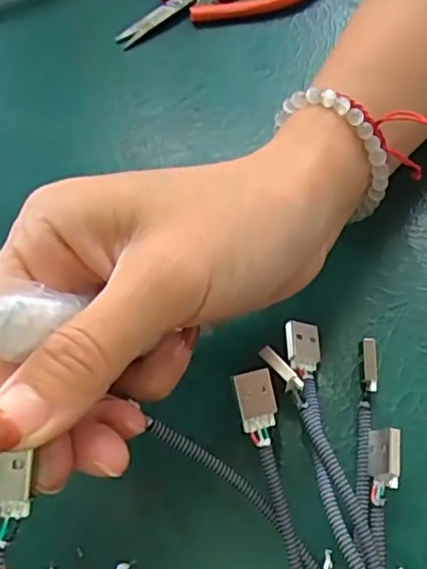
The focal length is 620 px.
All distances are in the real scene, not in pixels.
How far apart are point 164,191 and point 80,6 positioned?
20.2cm

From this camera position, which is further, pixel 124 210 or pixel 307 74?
pixel 307 74

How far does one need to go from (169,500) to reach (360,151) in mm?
133

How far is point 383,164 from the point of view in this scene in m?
0.204

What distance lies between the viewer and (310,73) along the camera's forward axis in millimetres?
294

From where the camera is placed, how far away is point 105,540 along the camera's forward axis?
21.3cm

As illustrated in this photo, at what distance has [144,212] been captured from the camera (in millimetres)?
170

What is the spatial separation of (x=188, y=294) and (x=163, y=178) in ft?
0.118

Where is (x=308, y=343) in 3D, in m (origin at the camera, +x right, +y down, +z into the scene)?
(0.035, 0.022, 0.225)

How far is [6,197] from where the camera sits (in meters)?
0.284

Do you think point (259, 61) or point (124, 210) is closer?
point (124, 210)

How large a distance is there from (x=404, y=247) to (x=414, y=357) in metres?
0.046

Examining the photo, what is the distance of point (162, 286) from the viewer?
0.158 meters

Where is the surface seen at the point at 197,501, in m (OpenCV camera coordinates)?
(-0.004, 0.073, 0.214)

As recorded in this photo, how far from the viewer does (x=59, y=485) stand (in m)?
0.159

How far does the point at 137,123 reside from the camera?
288 millimetres

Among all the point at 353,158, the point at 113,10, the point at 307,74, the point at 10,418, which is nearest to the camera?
the point at 10,418

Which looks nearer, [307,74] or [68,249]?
[68,249]

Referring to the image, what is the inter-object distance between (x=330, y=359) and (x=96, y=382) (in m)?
0.098

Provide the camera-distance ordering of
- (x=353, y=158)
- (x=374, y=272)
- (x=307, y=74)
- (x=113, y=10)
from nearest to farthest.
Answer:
1. (x=353, y=158)
2. (x=374, y=272)
3. (x=307, y=74)
4. (x=113, y=10)

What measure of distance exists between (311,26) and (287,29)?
0.012 meters

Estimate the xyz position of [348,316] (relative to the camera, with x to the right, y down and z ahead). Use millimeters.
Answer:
(52, 12, 231)

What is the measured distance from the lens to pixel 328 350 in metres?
0.226
